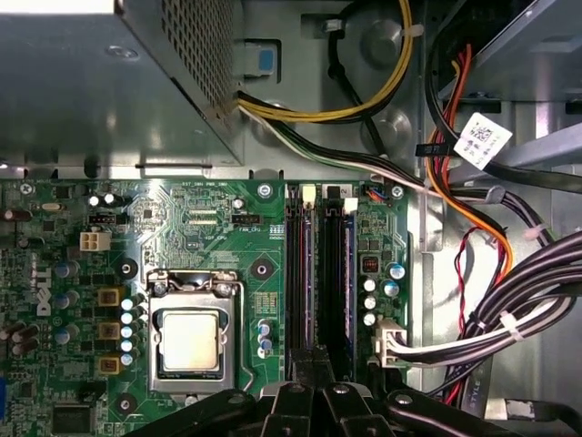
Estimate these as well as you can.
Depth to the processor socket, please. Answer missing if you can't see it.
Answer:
I'd say 19 cm.
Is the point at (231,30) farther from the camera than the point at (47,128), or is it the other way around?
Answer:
My answer is the point at (231,30).
